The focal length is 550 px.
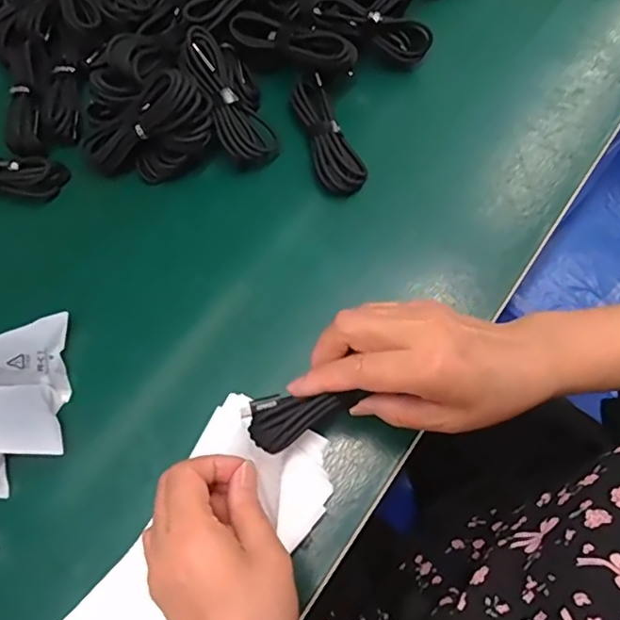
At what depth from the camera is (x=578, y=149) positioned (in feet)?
1.500

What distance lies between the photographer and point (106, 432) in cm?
38.1

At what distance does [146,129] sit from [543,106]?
333 mm

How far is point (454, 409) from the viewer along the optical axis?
30.5 centimetres

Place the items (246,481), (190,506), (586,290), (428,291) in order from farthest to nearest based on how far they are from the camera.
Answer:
(586,290) > (428,291) > (246,481) > (190,506)

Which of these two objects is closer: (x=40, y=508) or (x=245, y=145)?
(x=40, y=508)

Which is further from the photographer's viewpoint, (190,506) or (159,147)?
(159,147)

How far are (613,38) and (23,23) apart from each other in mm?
520

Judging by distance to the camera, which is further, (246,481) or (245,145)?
(245,145)

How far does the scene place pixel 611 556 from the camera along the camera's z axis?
0.218 metres

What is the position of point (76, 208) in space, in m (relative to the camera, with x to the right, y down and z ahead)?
(-0.188, -0.082, 0.447)

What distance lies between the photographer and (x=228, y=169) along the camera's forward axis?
0.452m

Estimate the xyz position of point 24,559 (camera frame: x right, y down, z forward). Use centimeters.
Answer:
(-18.0, 15.8, 35.2)

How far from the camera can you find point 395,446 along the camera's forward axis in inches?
14.70

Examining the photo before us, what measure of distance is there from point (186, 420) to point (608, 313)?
0.281 metres

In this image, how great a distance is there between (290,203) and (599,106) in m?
0.282

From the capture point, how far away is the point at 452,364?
291 mm

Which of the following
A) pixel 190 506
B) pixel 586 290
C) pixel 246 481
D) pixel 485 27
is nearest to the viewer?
pixel 190 506

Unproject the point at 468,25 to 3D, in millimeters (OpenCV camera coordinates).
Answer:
(153, -273, 529)

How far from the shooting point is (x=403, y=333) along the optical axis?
0.302 meters

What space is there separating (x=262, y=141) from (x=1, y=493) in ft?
1.033

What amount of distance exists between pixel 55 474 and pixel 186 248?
186 mm

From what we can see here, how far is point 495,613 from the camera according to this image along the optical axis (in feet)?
0.759
